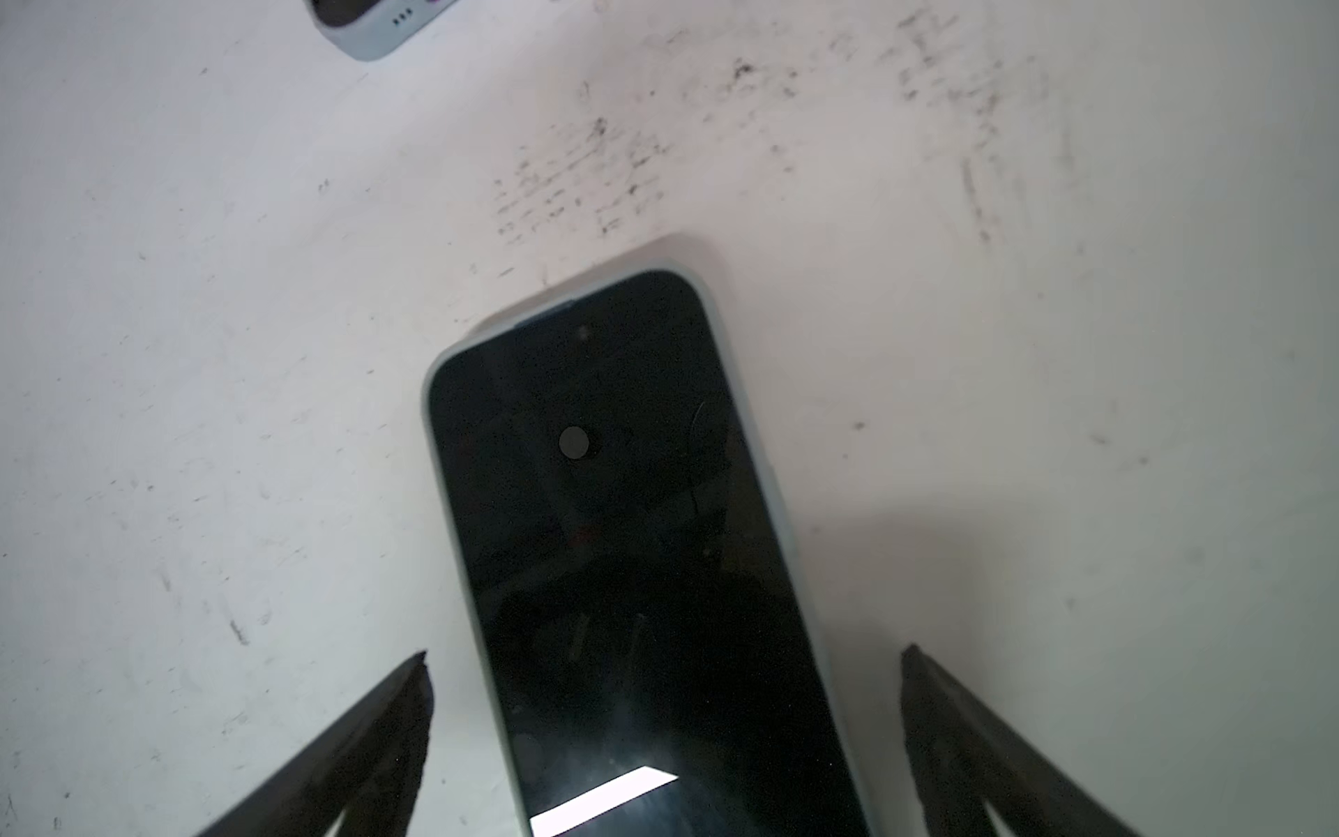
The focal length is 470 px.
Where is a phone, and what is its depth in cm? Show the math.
Location: (667, 722)
Opposite edges: (476, 631), (789, 543)
Apparent size = √((789 − 476)² + (631 − 543)²) = 325 px
Actual size ≈ 7.5 cm
Distance = focal length × actual size / apparent size = 470 × 7.5 / 325 = 10.8 cm
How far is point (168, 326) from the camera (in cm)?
14.8
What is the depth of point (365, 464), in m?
0.129
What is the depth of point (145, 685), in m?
0.142
